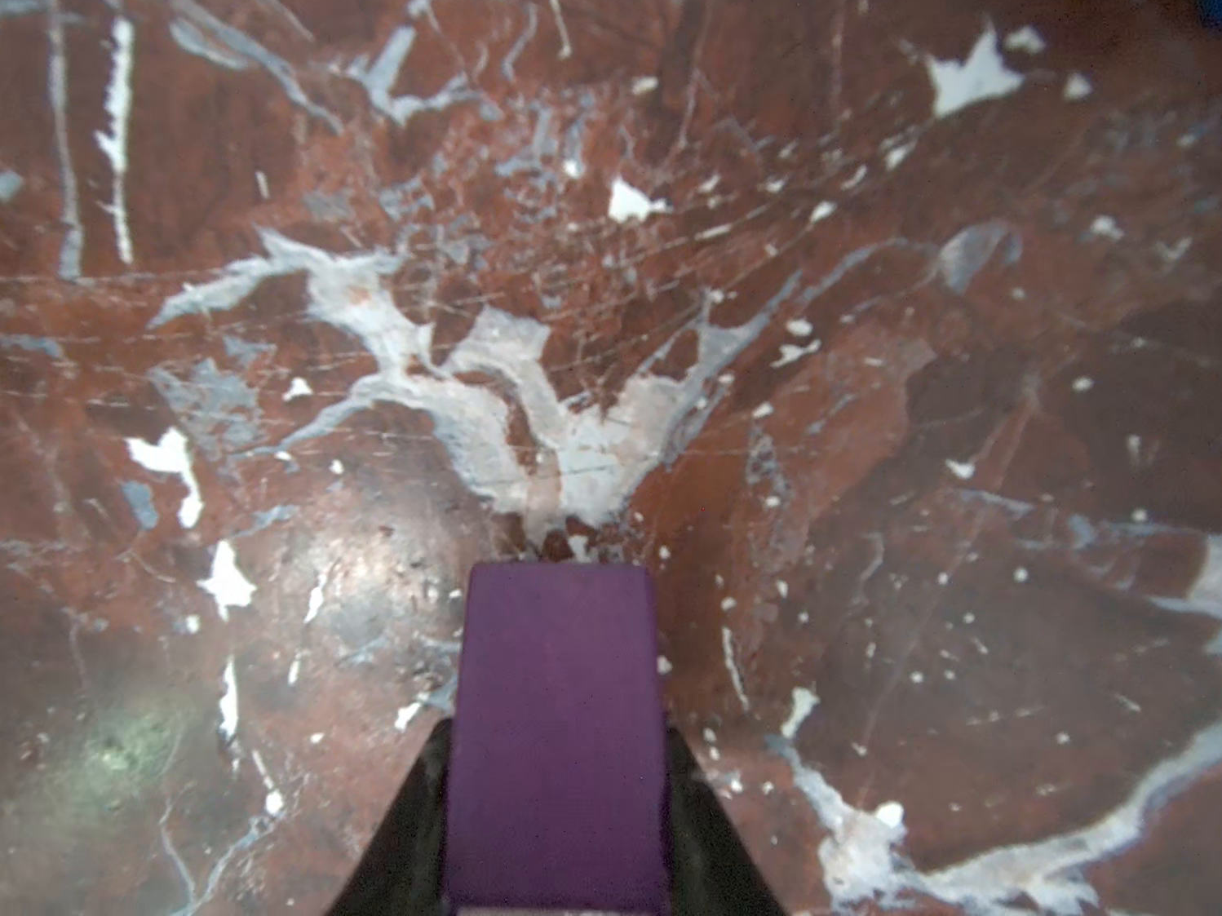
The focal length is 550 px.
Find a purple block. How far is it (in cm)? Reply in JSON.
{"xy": [560, 723], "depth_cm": 7.8}
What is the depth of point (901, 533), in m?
0.09
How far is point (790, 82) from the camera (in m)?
0.08
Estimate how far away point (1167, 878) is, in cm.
10.8
